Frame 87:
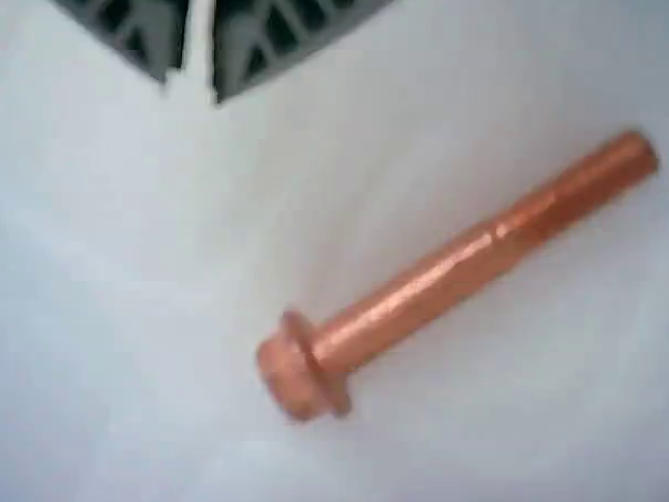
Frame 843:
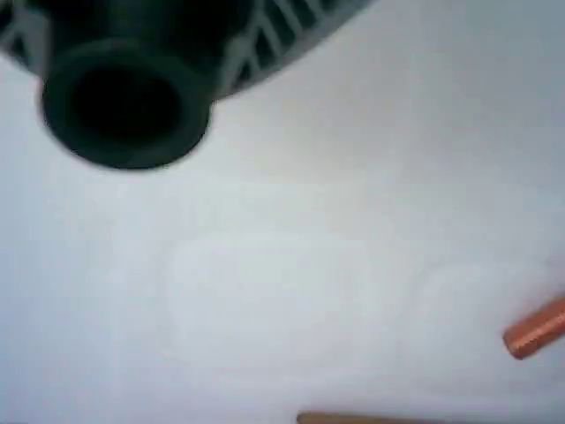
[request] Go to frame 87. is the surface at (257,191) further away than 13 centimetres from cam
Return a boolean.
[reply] true
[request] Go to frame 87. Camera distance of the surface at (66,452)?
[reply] It's roughly 18.3 centimetres from the lens.
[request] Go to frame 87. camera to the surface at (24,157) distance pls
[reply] 20.4 centimetres from the camera.
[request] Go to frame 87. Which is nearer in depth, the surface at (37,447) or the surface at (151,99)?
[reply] Going with the surface at (37,447).
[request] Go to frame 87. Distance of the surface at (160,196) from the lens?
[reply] 21.1 centimetres or so.
